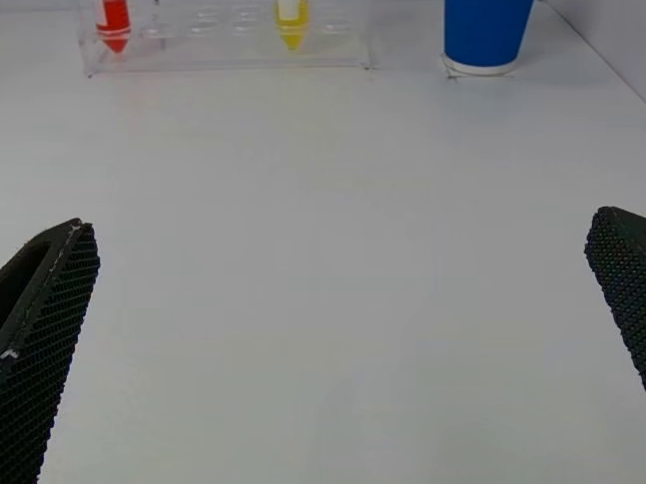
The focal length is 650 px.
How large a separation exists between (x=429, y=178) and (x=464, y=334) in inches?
5.27

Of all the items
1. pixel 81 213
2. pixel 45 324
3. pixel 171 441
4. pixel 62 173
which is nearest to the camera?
pixel 45 324

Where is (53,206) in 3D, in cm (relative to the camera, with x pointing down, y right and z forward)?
(-2.1, -16.0, 37.7)

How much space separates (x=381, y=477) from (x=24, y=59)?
0.499 meters

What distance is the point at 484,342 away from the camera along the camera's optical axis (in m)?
0.291

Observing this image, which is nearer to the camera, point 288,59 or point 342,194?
point 342,194

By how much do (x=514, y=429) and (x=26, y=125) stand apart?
388 millimetres

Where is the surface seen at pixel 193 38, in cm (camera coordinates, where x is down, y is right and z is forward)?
(-17.0, -10.9, 54.2)

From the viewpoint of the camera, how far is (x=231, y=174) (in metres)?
0.407

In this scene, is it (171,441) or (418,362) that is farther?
(418,362)

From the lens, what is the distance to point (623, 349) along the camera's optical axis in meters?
0.287

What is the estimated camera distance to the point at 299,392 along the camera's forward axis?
0.267 meters

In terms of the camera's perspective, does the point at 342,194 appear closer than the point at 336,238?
No

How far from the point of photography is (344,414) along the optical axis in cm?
25.8

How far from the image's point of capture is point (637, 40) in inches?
19.57

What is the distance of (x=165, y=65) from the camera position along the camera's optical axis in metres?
0.541

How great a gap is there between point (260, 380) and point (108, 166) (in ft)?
0.694

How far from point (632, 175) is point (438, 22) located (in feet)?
0.945

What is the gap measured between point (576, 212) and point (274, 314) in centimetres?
18.7

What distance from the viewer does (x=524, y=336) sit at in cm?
29.4

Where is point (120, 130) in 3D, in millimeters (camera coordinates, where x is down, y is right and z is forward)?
(-79, -143, 454)

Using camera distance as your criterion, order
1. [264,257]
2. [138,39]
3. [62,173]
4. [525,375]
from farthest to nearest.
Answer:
[138,39]
[62,173]
[264,257]
[525,375]

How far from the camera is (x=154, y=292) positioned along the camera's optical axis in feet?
1.040
